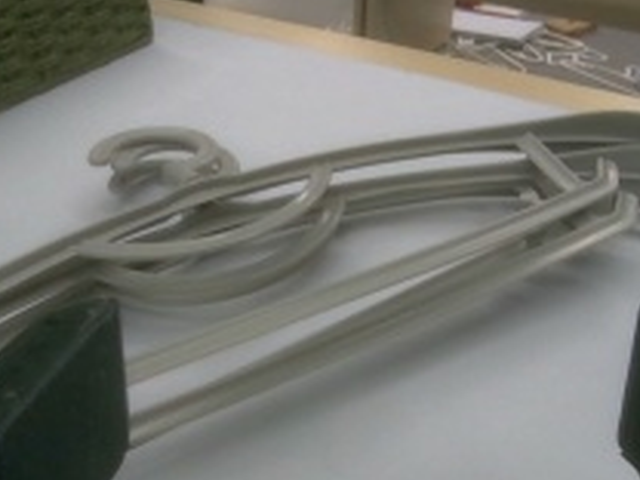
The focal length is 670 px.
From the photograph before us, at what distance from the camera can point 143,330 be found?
27.6cm

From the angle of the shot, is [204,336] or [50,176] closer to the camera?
[204,336]

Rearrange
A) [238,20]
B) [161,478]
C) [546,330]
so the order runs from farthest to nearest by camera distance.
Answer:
[238,20] → [546,330] → [161,478]

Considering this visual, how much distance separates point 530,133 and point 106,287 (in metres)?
0.215

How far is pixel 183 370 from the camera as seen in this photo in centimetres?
25.7

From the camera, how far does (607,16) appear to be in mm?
1570

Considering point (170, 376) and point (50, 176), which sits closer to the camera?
point (170, 376)

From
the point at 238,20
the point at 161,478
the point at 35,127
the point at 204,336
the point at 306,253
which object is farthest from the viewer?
the point at 238,20

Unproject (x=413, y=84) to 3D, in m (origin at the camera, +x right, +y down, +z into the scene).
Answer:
(0.066, -0.109, 0.483)

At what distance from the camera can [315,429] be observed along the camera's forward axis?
0.235 metres

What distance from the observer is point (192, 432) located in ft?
0.767

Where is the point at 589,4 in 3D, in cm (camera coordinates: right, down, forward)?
(61.8, -53.8, 157.8)

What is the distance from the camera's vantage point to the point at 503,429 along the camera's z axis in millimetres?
234

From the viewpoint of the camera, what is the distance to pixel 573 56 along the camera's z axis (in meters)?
2.234

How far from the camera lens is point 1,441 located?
0.065m

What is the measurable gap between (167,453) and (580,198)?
20.3cm

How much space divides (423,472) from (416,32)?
202.4 centimetres

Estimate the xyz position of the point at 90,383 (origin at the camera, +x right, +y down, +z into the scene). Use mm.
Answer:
(-30, 19, 87)

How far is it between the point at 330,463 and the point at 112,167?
207 mm

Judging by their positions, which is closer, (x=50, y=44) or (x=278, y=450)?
(x=278, y=450)

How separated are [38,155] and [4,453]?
0.366 metres

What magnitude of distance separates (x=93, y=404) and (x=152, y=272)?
0.204 meters

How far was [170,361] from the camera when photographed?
240 millimetres
